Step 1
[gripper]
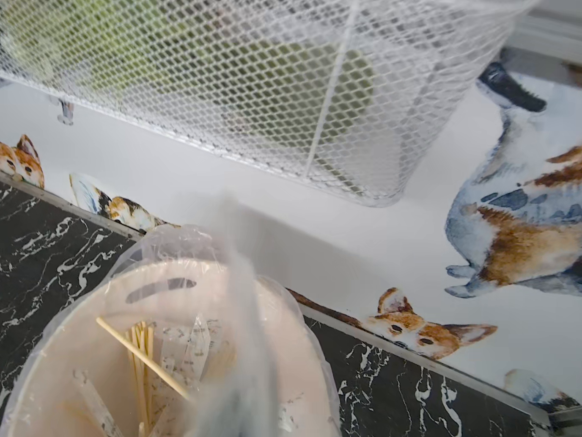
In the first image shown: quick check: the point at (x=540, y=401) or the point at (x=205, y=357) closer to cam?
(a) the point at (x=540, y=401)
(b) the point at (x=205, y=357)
(b) the point at (x=205, y=357)

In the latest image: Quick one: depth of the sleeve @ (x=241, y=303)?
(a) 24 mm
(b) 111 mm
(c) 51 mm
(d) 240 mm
(d) 240 mm

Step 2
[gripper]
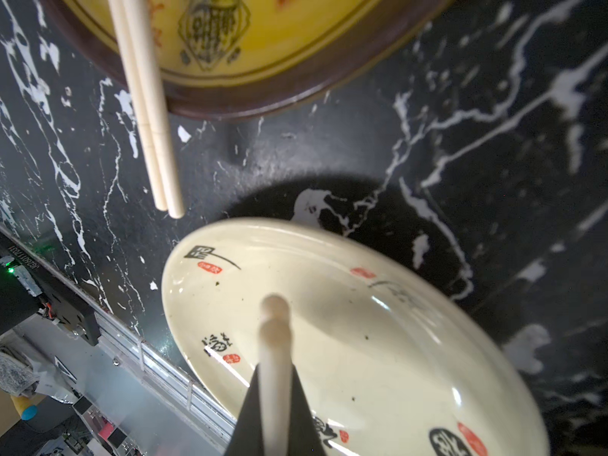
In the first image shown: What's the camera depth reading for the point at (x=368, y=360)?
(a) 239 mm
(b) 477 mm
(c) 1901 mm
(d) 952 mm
(b) 477 mm

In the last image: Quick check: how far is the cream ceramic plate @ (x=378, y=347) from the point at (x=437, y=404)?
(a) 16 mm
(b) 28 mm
(b) 28 mm

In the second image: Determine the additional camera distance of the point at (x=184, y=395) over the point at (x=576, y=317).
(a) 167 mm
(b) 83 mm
(a) 167 mm

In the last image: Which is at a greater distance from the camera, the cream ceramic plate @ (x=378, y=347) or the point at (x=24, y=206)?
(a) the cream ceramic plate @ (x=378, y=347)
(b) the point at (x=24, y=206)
(b) the point at (x=24, y=206)

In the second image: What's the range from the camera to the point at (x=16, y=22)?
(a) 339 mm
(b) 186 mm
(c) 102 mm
(c) 102 mm

